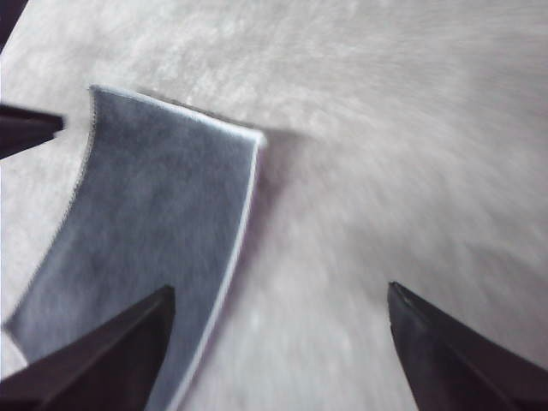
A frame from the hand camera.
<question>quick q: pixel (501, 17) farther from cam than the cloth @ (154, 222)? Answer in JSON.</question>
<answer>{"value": false}</answer>
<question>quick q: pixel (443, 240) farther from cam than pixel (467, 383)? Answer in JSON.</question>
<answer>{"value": true}</answer>
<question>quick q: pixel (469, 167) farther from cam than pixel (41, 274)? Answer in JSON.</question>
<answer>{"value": false}</answer>
